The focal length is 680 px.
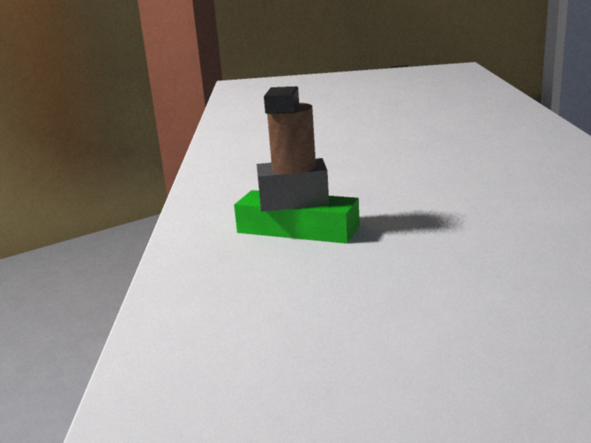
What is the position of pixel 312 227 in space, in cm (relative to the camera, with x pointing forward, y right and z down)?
(62.2, 1.5, 0.6)

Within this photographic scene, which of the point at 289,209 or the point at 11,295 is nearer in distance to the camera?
the point at 289,209

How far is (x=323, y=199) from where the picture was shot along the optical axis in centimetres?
62.2

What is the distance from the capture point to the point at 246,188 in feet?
2.525

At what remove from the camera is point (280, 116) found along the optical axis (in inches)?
23.19

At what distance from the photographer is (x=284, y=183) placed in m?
0.613

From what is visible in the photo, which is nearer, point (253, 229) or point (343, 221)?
point (343, 221)

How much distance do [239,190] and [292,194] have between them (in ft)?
0.520

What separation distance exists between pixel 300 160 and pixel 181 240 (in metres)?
0.141

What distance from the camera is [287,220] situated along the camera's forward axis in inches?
24.76

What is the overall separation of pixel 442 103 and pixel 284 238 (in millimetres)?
537

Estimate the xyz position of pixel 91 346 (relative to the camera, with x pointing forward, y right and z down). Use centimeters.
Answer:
(202.1, -60.4, 37.0)

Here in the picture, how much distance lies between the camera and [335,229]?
2.015 ft

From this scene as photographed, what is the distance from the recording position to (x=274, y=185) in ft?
2.012

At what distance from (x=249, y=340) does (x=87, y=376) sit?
1.543 m

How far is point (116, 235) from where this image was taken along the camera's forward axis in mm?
2793

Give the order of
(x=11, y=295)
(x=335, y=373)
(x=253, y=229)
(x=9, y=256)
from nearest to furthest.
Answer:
(x=335, y=373), (x=253, y=229), (x=11, y=295), (x=9, y=256)
